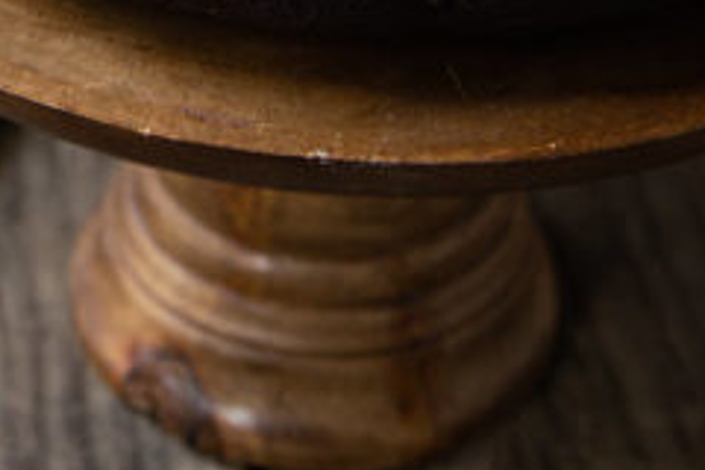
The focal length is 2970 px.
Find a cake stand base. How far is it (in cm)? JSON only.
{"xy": [312, 318], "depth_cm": 69.4}
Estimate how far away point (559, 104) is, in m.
0.581
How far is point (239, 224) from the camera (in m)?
0.689
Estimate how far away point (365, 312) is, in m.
0.694
